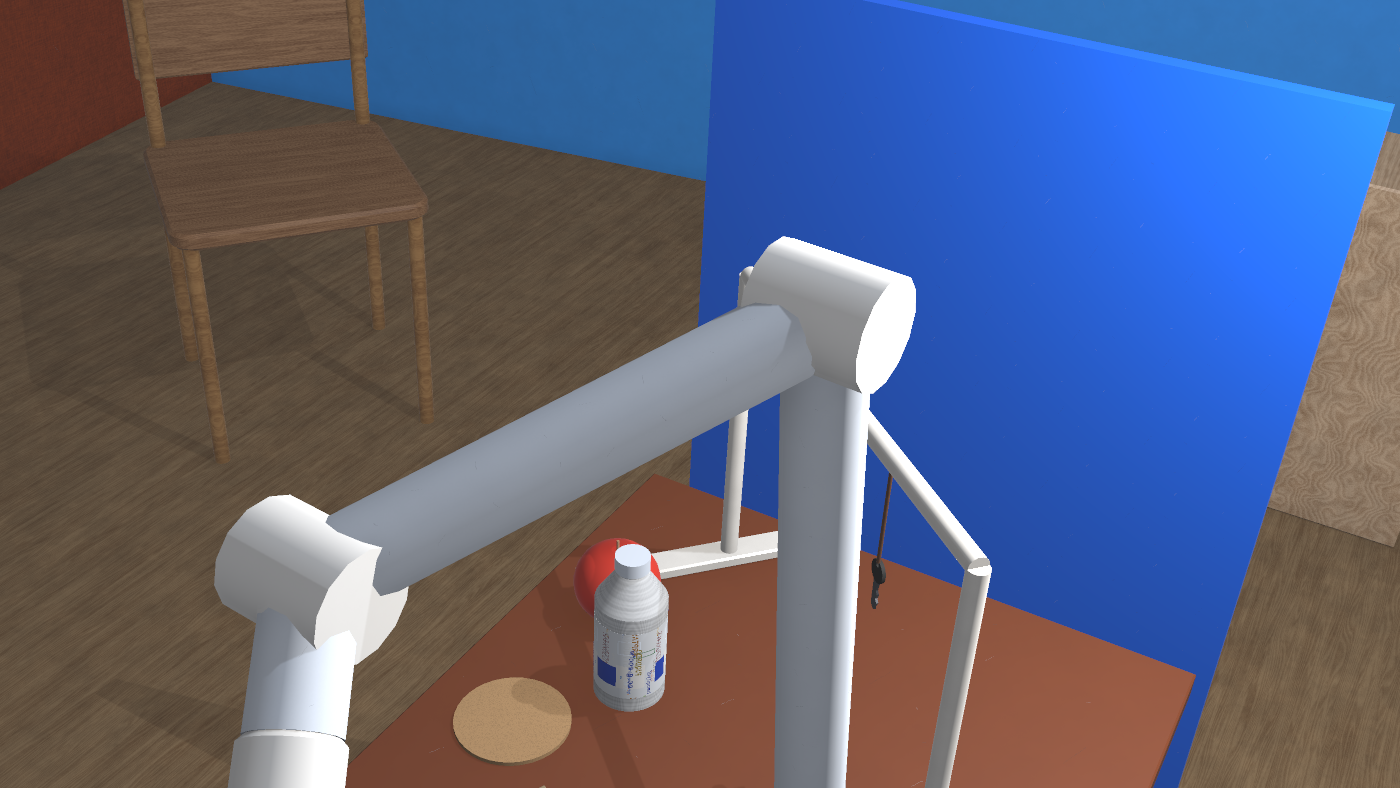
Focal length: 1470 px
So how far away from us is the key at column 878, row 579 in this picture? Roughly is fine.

about 1.1 m

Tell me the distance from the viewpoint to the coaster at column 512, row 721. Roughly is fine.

about 1.2 m

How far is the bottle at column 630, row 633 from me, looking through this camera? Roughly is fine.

about 1.2 m

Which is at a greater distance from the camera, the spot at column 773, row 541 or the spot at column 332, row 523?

the spot at column 773, row 541

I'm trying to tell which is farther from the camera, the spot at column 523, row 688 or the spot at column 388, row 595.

the spot at column 523, row 688

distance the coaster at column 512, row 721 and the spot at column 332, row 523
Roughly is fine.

about 0.6 m

